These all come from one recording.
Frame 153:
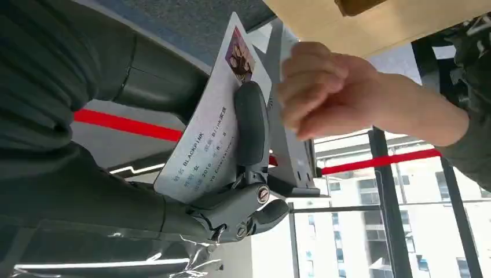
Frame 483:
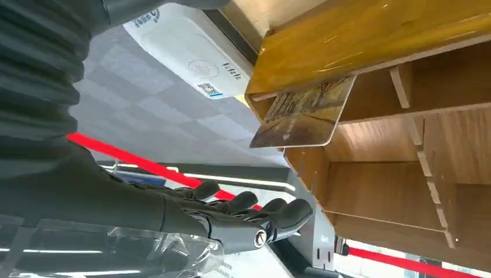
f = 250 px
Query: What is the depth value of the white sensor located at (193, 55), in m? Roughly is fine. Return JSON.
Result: {"estimate_m": 0.2}
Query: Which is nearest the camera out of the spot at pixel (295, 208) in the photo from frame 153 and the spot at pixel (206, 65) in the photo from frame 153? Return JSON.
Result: {"estimate": "spot at pixel (206, 65) in the photo from frame 153"}
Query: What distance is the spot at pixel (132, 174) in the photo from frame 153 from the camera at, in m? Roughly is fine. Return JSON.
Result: {"estimate_m": 4.9}
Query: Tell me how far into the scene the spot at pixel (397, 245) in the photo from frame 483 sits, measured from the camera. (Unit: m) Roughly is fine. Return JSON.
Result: {"estimate_m": 0.2}
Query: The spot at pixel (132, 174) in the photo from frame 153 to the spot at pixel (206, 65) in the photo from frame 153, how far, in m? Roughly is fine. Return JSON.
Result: {"estimate_m": 3.8}
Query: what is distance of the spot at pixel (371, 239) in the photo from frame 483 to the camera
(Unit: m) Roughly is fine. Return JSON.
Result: {"estimate_m": 0.2}
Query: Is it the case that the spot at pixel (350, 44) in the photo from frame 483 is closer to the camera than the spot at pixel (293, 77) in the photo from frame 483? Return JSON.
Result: {"estimate": true}
